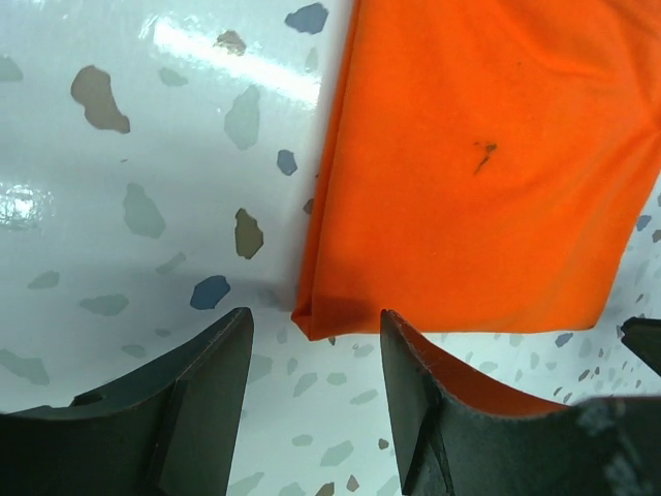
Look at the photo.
[request] Pick the nearer of the surface at (119,55) and the surface at (77,372).
[reply] the surface at (119,55)
[request] Guess how far the surface at (353,305) is from the lens.
[reply] ~168 millimetres
[request] Need the closer of the surface at (437,175) and the surface at (113,274) to the camera.
[reply] the surface at (113,274)
[request] Please compare the surface at (210,140) and the surface at (371,197) and say which is nearer to the camera.
[reply] the surface at (210,140)
[request] How far is it from the surface at (210,140) over to the surface at (113,274)?
[reply] ~55 millimetres
